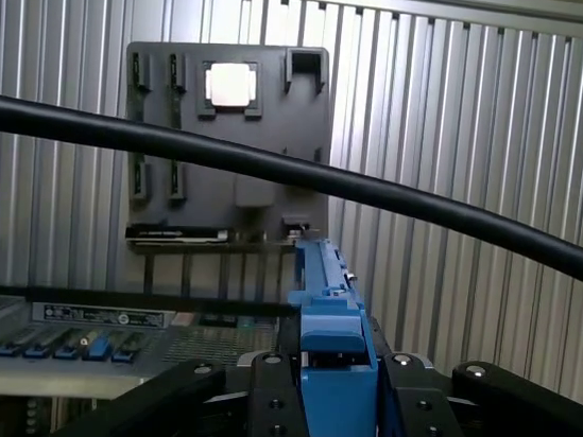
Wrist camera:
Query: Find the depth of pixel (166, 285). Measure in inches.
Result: Around 17.5 inches
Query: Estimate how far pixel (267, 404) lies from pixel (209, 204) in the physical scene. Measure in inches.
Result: Around 14.0 inches
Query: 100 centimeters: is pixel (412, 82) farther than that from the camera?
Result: No
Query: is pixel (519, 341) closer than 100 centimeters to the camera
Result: Yes
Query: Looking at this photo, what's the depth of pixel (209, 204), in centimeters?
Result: Around 43.1 centimeters
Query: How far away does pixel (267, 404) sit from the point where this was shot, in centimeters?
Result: Around 8.8 centimeters
